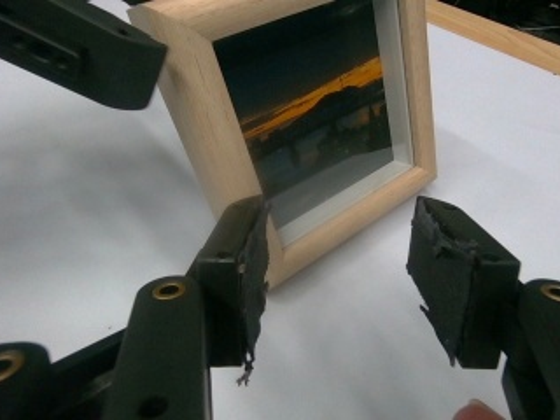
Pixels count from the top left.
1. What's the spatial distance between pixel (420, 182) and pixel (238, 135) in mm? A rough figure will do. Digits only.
109
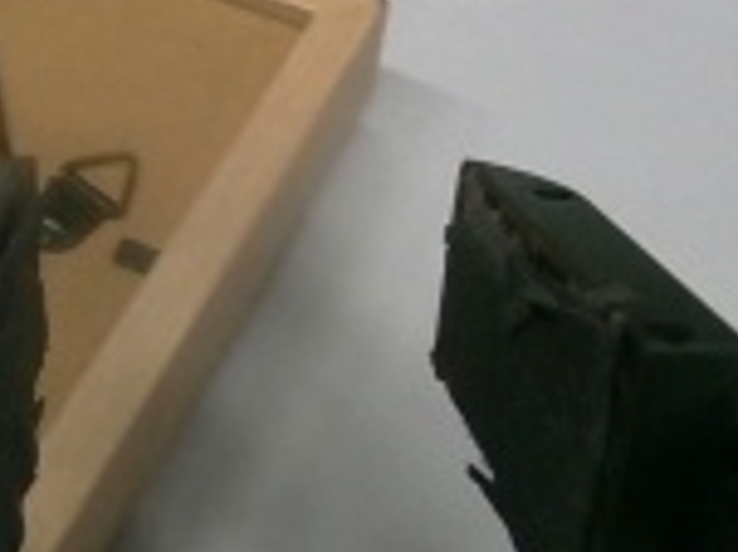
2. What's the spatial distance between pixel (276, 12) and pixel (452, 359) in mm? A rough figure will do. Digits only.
77
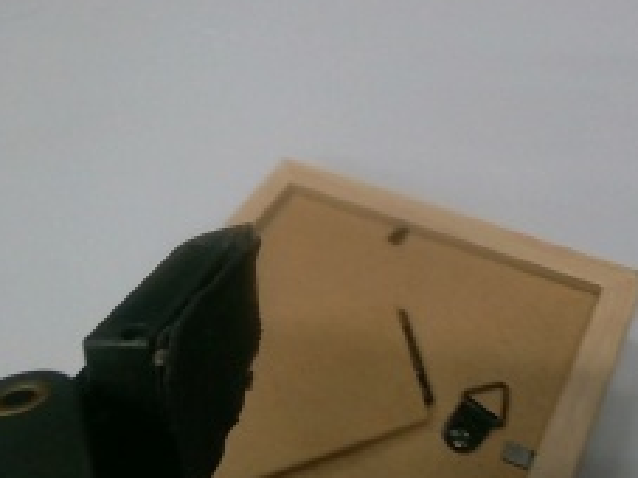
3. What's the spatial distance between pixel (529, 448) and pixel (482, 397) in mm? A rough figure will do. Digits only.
19
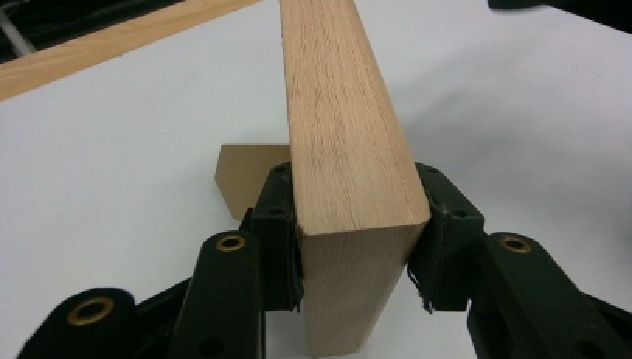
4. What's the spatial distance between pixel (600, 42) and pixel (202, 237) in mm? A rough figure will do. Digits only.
428
